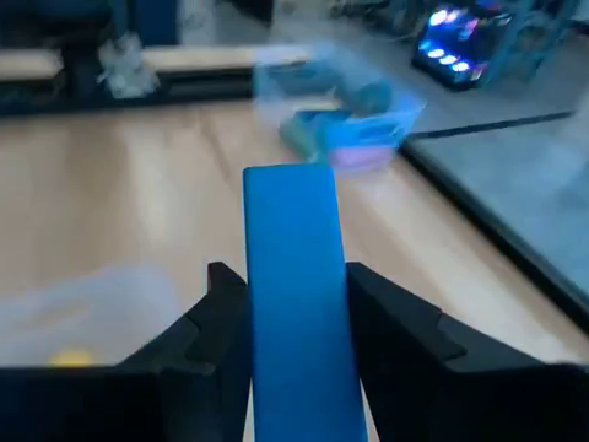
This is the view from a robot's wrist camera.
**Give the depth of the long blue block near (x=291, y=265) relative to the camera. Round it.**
Approx. 0.1 m

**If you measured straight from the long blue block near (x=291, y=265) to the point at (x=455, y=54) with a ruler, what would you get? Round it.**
Approx. 3.4 m

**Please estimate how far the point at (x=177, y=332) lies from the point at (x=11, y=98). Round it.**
Approx. 0.5 m

